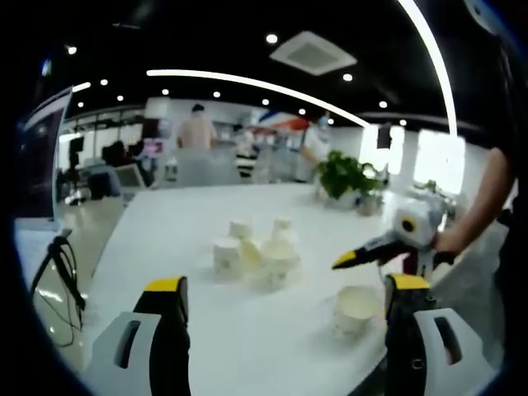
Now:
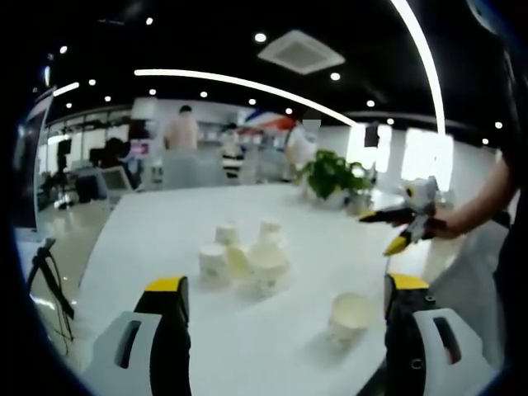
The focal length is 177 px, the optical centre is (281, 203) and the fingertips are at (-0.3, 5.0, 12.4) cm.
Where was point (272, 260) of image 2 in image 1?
[284, 255]
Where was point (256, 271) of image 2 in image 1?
[268, 264]
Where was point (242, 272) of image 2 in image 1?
[255, 265]
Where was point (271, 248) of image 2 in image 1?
[283, 244]
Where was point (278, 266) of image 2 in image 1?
[289, 260]
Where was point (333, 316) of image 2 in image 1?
[339, 308]
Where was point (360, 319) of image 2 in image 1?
[369, 310]
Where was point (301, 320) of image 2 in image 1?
[309, 312]
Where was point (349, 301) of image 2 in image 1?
[356, 293]
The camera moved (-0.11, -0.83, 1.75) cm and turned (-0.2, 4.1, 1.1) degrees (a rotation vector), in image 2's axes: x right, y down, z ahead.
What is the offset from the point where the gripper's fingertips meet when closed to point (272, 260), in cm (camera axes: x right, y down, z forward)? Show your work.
Same point in image 1: (284, 255)
Lens distortion: small
Without the rotation = (284, 255) rotated by (0.2, -4.1, -1.1) degrees = (272, 254)
Shift in y = 254 - 260 = -6 px, too small to triangulate
Depth: about 30.2 cm
Right of the camera: about -1.5 cm
Down from the camera: about 10.2 cm
From the fingertips = (right, down, depth) - fingertips = (-1.5, 10.2, 30.2) - (-0.3, 5.0, 12.4) = (-1.2, 5.2, 17.8) cm
Would the fingertips close on that exact spot? no
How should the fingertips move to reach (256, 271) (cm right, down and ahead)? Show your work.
Same point in image 1: (268, 264)
Lens distortion: small
Without the rotation = (268, 264) rotated by (0.2, -4.1, -1.1) degrees = (256, 264)
Shift in y = 264 - 271 = -7 px, too small to triangulate
Depth: about 28.4 cm
Right of the camera: about -4.2 cm
Down from the camera: about 11.6 cm
From the fingertips = (right, down, depth) - fingertips = (-4.2, 11.6, 28.4) - (-0.3, 5.0, 12.4) = (-3.9, 6.6, 16.0) cm
Would the fingertips close on that exact spot? no
